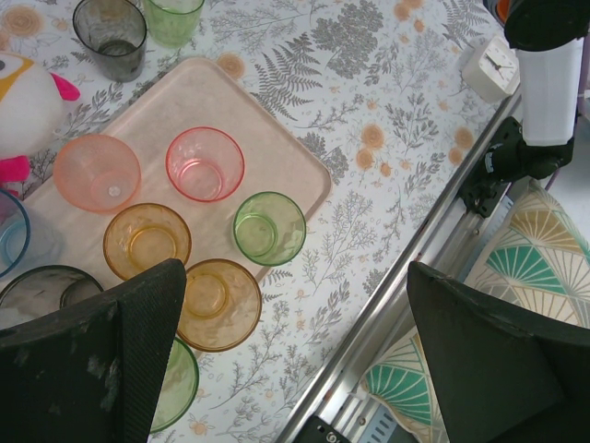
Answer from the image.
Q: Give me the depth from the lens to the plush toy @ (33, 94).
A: 0.365 metres
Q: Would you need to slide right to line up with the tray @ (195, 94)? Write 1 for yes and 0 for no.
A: 0
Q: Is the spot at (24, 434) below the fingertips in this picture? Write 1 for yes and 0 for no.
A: 1
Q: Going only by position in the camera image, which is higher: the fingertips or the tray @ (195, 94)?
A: the tray @ (195, 94)
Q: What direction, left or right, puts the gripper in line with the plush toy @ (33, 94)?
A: left
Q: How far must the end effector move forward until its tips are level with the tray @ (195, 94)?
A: 0.361 metres
